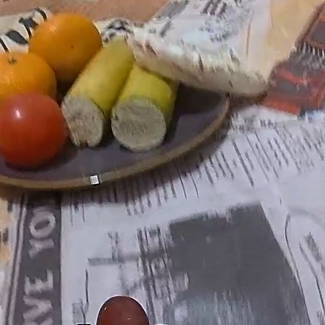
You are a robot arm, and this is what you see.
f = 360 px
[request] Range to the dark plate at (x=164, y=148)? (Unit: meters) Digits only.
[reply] 0.225
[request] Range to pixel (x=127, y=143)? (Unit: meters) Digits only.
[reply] 0.231
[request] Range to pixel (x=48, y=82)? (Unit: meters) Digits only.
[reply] 0.257
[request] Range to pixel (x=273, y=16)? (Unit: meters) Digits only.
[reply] 0.368
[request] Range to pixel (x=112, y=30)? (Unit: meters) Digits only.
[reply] 0.407
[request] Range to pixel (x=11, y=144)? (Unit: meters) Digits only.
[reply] 0.210
